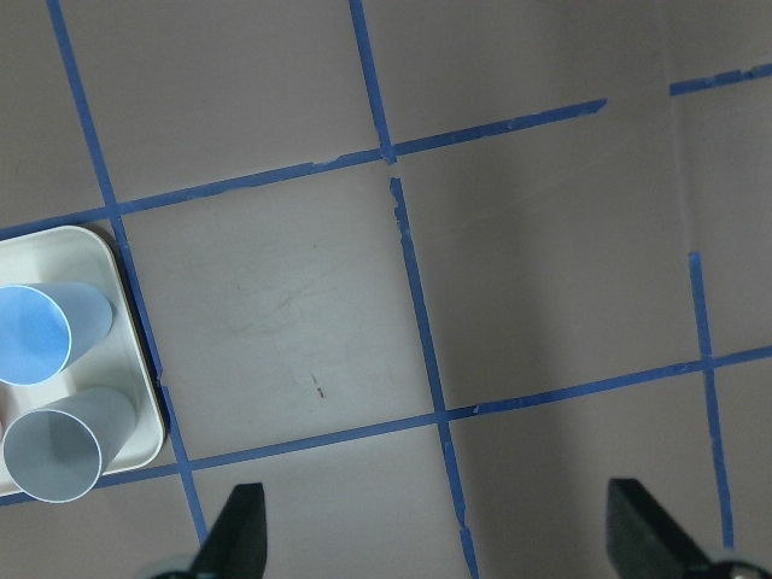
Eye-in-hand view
How much does the wrist need to advance for the fingertips to be even with the grey cup at (62, 446)? Reply in plain English. Answer: About 30.0 centimeters.
In image terms, is the grey cup at (62, 446) left of the end effector? Answer: yep
